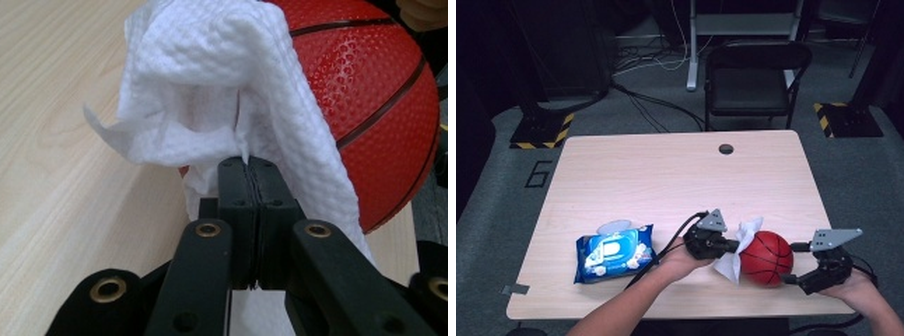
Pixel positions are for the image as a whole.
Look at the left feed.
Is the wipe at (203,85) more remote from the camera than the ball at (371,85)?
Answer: No.
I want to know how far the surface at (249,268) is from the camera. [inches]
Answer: 3.2 inches or so.
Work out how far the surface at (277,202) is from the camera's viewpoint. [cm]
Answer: Roughly 8.3 centimeters from the viewpoint.
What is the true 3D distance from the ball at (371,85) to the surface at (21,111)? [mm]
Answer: My estimate is 230 millimeters.
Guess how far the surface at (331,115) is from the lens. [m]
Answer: About 0.127 meters.
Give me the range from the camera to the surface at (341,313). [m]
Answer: It's about 0.049 meters away.
